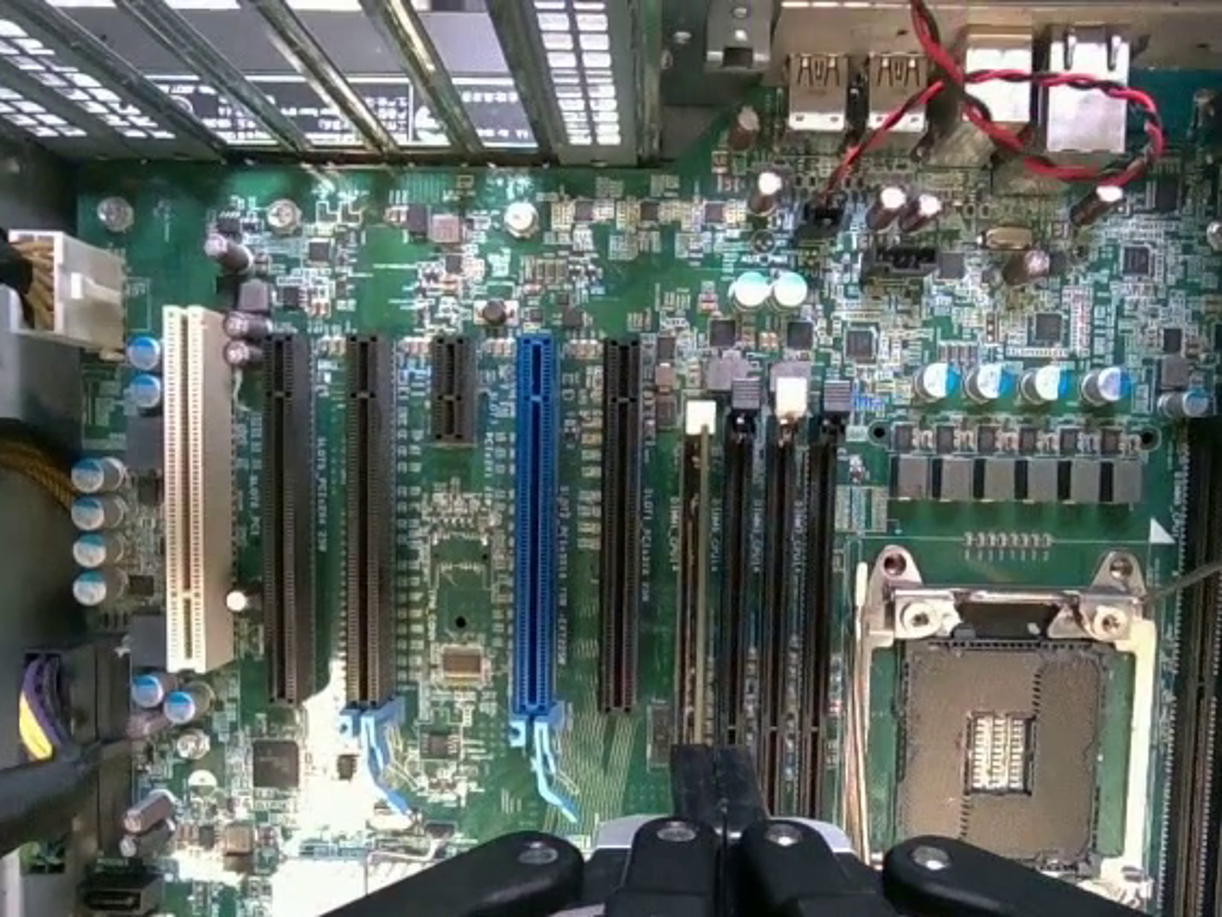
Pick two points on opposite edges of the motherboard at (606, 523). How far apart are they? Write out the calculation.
Real span ~ 26.9 cm
Edge pixels: (79, 557), (1186, 486)
Span in the image = sqrt((1186 - 79)**2 + (557 - 486)**2) = 1109 px
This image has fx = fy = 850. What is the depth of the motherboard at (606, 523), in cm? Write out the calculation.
Distance from the camera = focal length * real span / span in the image = 850 * 26.9 / 1109 = 20.6 cm
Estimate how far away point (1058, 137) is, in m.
0.175
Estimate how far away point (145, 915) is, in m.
0.212
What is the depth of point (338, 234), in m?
0.205
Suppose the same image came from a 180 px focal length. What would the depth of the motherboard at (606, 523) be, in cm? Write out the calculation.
Distance from the camera = focal length * real span / span in the image = 180 * 26.9 / 1109 = 4.4 cm
